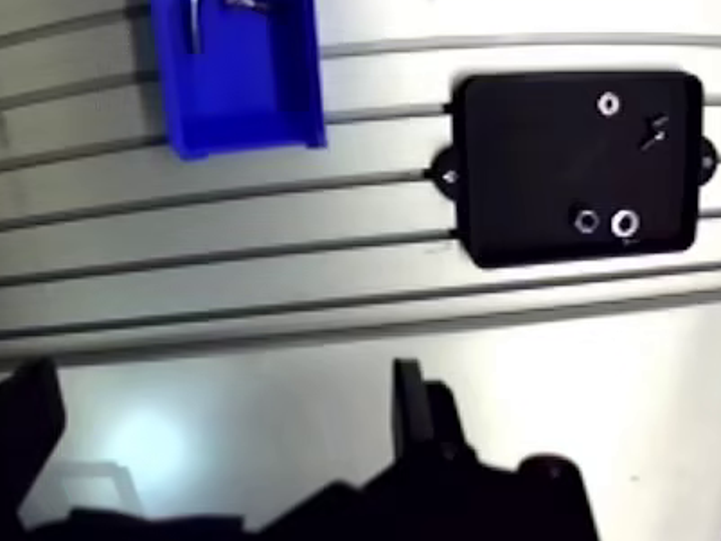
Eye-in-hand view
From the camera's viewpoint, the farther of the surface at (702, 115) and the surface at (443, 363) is the surface at (443, 363).
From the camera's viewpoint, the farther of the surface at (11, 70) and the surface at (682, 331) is the surface at (682, 331).
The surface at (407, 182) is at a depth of 526 millimetres.
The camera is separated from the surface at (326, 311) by 564 millimetres.
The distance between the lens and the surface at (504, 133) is 510 millimetres.
